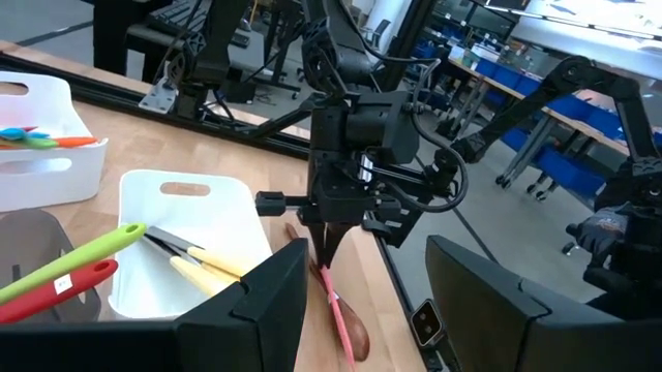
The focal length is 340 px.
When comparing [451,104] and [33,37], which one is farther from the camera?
[451,104]

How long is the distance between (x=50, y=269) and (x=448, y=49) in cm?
579.0

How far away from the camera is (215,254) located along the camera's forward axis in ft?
1.071

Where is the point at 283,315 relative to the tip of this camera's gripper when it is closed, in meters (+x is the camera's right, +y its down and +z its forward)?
(-0.021, 0.009, -0.035)

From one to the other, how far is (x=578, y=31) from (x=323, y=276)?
5997 mm

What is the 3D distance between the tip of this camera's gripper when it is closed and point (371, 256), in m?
0.441

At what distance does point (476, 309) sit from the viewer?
74 millimetres

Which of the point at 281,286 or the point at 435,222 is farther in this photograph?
the point at 435,222

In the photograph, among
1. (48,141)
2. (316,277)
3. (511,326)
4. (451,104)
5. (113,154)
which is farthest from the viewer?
(451,104)

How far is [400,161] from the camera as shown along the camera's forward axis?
1.154ft

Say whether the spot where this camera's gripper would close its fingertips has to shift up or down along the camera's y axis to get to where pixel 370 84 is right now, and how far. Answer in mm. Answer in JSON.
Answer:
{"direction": "up", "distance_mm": 148}

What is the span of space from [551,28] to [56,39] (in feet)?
20.076

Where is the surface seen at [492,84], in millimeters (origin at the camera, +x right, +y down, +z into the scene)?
(2025, -1341, 4232)

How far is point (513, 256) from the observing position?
264.8 centimetres

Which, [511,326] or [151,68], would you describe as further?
[151,68]

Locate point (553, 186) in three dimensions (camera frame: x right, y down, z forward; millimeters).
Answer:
(2813, -39, 4241)

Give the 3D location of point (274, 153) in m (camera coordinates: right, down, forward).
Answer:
(-0.126, -0.077, 0.714)

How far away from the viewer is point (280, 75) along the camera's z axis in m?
4.049

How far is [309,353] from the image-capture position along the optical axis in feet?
1.162

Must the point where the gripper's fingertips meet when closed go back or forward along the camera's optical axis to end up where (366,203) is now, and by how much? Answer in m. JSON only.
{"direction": "forward", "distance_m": 0.251}

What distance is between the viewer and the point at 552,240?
3.252 meters

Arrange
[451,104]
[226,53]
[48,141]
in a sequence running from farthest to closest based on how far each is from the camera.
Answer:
1. [451,104]
2. [226,53]
3. [48,141]

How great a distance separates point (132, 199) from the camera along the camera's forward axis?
0.376m

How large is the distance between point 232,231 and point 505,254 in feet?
8.779

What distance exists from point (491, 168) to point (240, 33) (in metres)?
4.208

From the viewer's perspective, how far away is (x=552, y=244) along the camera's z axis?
315.2 centimetres

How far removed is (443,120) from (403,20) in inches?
193.37
